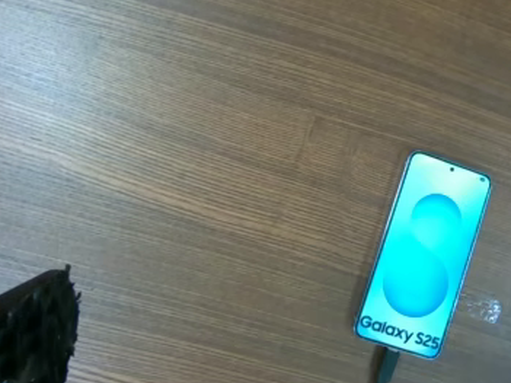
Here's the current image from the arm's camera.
tcp to the phone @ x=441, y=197 along the approach axis, how far
Report lengths in cm. -> Around 23.2 centimeters
The phone sits on which side of the fingers, left or right? -> Right
